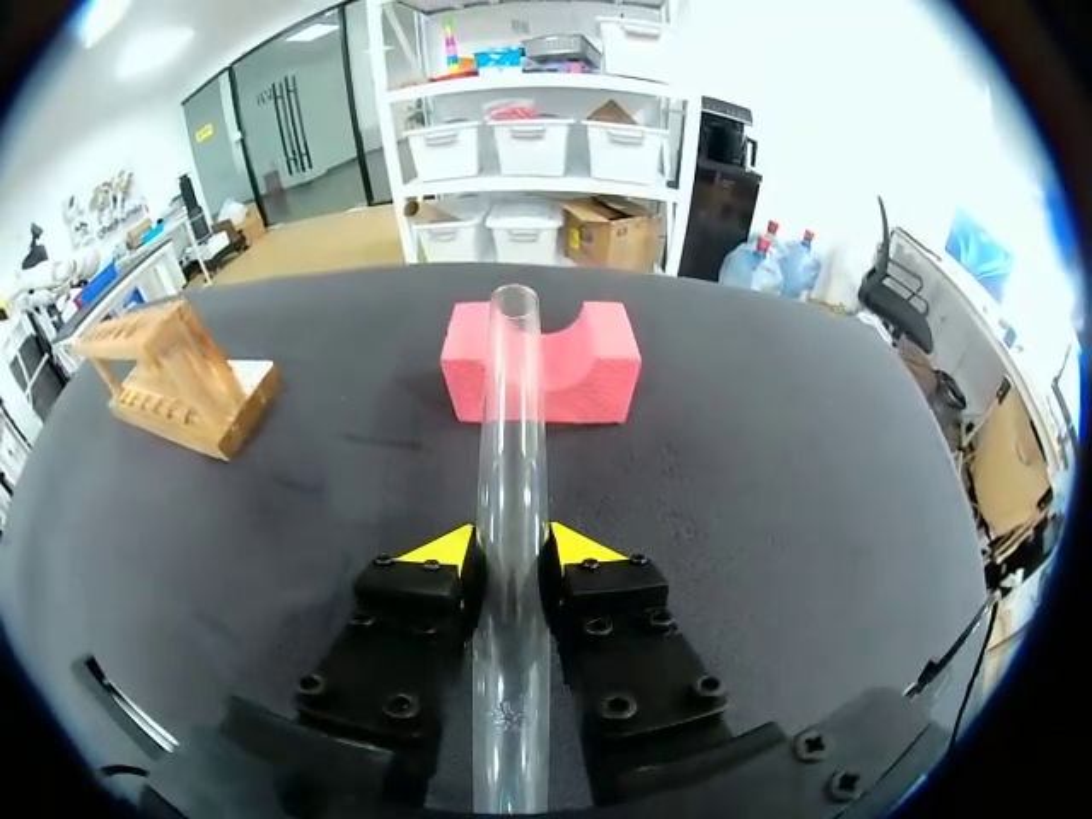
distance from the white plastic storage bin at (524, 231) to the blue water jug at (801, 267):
137.3 cm
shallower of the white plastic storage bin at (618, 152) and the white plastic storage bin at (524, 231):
the white plastic storage bin at (618, 152)
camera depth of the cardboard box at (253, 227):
266.2 cm
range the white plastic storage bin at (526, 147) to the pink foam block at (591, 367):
126.4 cm
